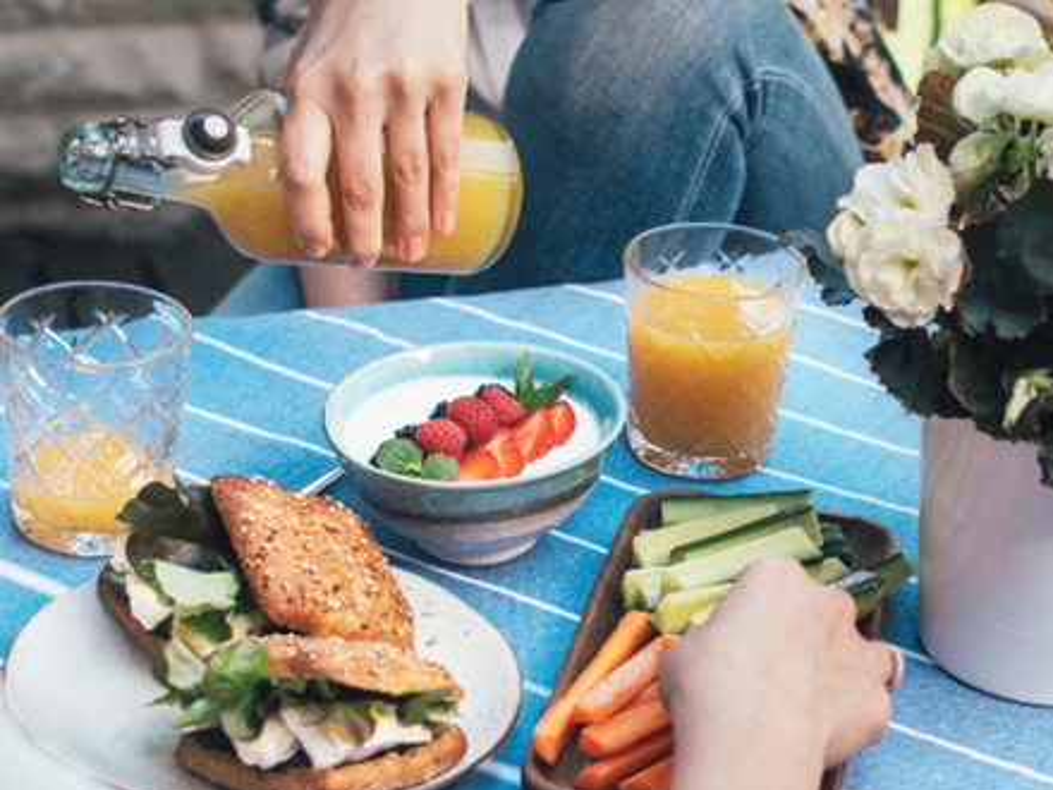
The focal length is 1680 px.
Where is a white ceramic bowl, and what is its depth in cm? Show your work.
Pixel: (472, 503)
Endpoints: (329, 441), (604, 458)
Apparent size = √((604 − 329)² + (458 − 441)²) = 276 px
Actual size ≈ 13.5 cm
Distance = focal length × actual size ÷ apparent size = 1680 × 13.5 ÷ 276 = 82.2 cm
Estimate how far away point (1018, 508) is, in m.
0.73
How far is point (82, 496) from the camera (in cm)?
83.2
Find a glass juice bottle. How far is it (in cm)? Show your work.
Pixel: (254, 183)
Endpoints: (63, 154), (518, 211)
Apparent size = √((518 − 63)² + (211 − 154)²) = 459 px
Actual size ≈ 23.5 cm
Distance = focal length × actual size ÷ apparent size = 1680 × 23.5 ÷ 459 = 86.0 cm
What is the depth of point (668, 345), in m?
0.93
